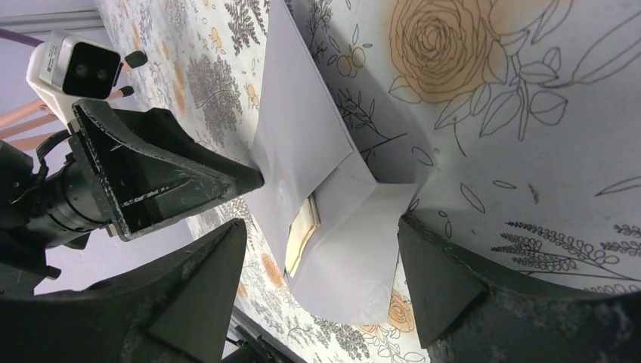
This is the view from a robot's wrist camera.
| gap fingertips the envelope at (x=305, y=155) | 48 millimeters |
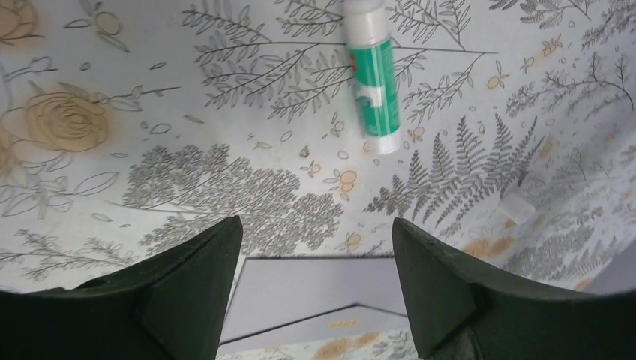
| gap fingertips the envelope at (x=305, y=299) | 133 millimeters |
